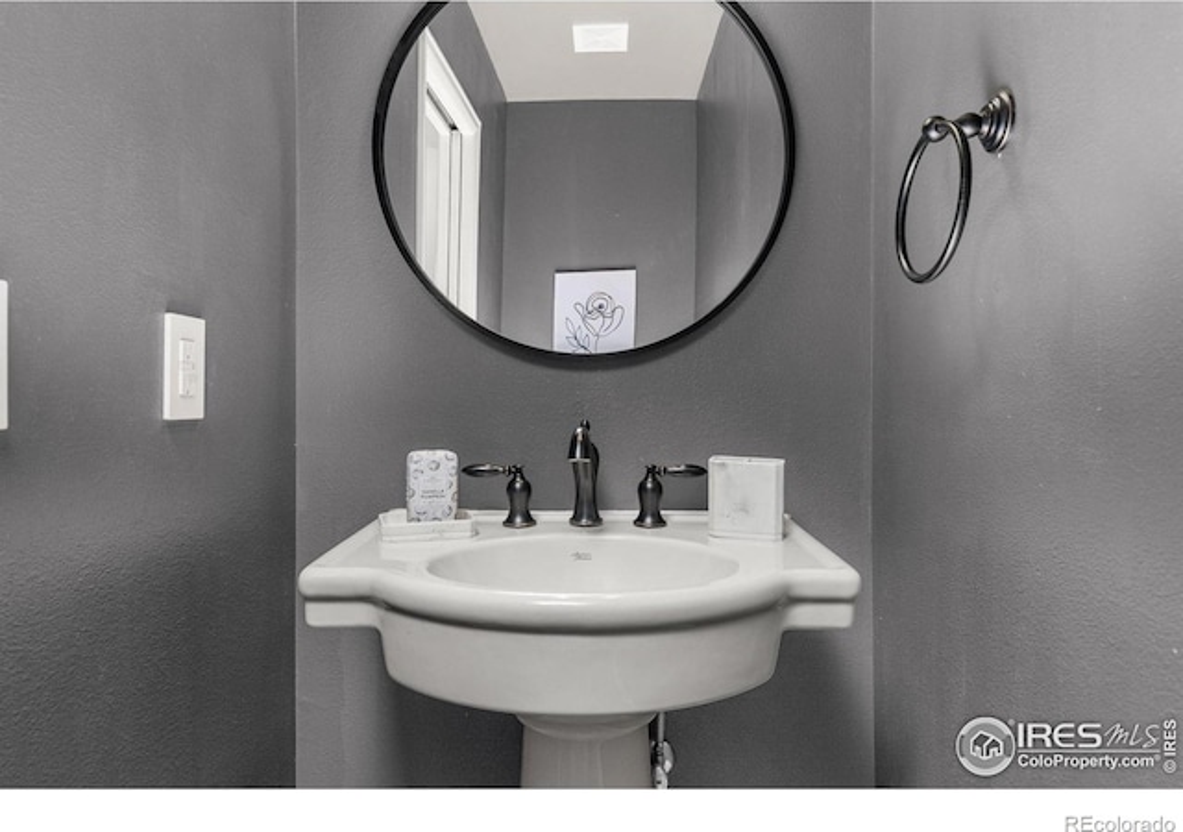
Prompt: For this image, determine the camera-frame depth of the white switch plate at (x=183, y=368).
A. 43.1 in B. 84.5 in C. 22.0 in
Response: A.

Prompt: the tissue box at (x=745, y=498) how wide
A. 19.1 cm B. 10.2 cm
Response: B.

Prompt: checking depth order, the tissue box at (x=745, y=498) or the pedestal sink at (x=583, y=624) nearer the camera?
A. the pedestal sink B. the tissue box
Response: A.

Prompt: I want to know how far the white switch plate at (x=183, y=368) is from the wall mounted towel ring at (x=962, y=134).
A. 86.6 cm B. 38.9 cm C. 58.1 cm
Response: A.

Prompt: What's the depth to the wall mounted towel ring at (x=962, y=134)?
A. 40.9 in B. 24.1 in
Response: A.

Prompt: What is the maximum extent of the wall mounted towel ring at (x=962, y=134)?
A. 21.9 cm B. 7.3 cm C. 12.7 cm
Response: A.

